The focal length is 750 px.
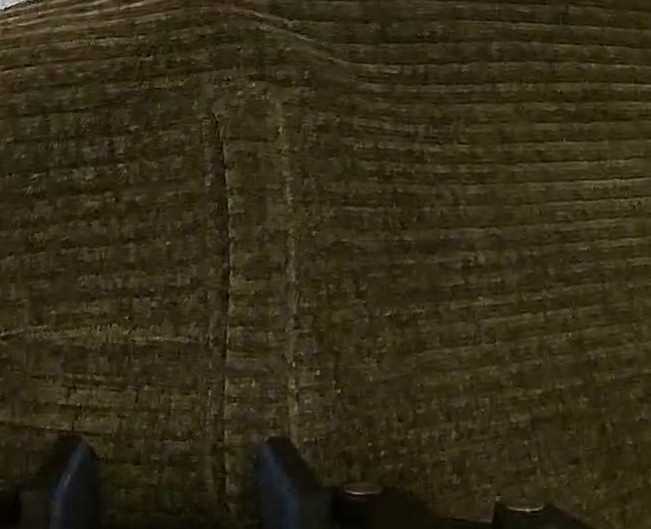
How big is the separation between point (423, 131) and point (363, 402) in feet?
0.251

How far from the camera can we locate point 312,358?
179mm

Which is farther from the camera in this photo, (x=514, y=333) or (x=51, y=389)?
(x=514, y=333)

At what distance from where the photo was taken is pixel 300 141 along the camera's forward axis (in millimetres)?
186

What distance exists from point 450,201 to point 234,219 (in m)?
0.061

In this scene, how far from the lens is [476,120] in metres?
0.211

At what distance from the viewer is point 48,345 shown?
0.159 metres

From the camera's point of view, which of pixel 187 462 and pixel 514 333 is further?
pixel 514 333

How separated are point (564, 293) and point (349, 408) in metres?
0.071

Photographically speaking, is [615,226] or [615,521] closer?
[615,521]

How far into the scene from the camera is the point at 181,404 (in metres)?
0.168

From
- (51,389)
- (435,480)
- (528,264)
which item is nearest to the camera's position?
(51,389)

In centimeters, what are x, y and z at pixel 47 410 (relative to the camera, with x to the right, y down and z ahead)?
(-6.2, 3.3, 15.7)

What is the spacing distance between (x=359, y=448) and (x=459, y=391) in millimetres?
31

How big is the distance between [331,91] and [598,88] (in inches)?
3.54

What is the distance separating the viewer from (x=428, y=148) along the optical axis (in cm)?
20.4

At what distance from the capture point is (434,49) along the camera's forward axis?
0.208 m

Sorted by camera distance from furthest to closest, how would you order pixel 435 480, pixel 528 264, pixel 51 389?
pixel 528 264 → pixel 435 480 → pixel 51 389

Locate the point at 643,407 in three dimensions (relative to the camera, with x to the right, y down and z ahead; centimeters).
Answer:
(9.2, 3.9, 19.7)

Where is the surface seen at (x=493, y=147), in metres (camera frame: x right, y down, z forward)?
(0.049, -0.033, 0.210)

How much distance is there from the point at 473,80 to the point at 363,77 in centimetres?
3.5

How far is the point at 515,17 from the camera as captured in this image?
217 mm

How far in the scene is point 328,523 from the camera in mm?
102
